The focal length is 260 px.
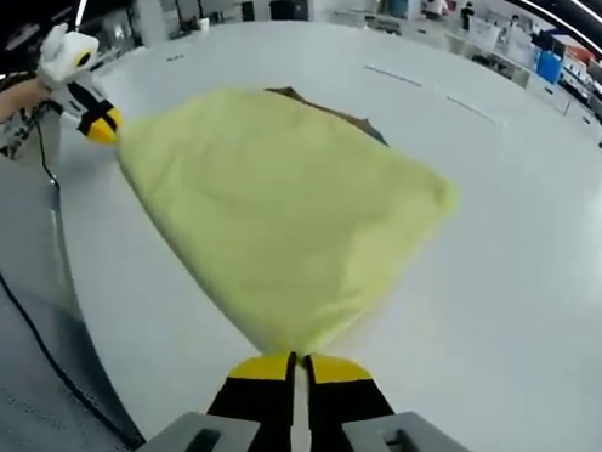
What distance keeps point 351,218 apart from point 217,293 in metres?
0.104

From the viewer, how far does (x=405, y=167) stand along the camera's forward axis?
0.711 feet

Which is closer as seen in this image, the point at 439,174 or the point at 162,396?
the point at 162,396

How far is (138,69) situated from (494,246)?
42.22 inches

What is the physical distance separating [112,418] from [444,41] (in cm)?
257.4

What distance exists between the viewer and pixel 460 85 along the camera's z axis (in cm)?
40.9

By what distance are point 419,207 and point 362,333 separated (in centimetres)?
10.9

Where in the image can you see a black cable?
(1,276)

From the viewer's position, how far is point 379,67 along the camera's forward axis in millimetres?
437

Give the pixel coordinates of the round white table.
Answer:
(523, 264)

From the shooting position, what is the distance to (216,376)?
121mm

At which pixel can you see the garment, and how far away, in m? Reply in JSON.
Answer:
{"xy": [280, 203], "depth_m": 0.192}

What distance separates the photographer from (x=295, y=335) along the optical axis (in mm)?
131

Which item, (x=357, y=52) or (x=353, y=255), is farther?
(x=357, y=52)

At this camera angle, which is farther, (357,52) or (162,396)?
(357,52)

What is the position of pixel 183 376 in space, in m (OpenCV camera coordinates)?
(-0.068, 0.086, 0.120)

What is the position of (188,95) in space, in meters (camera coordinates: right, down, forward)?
(-0.196, -0.233, 0.382)

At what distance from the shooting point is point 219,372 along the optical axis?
0.122 meters

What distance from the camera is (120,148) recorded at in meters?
0.274

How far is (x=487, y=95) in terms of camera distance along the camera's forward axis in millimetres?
396
